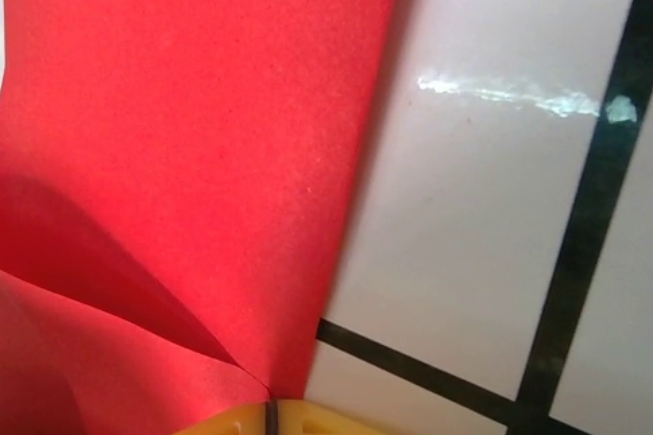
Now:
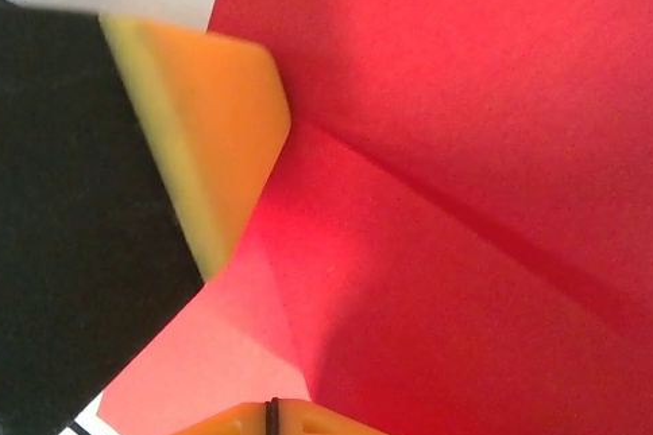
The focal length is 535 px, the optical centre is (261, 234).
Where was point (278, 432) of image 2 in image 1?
on the gripper
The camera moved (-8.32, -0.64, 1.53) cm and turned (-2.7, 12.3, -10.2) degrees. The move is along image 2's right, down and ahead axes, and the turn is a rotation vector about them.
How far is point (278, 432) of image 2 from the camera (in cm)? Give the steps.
Match in image 1: it moves with the camera, so can't triangulate
Estimated depth ≈ 7.7 cm
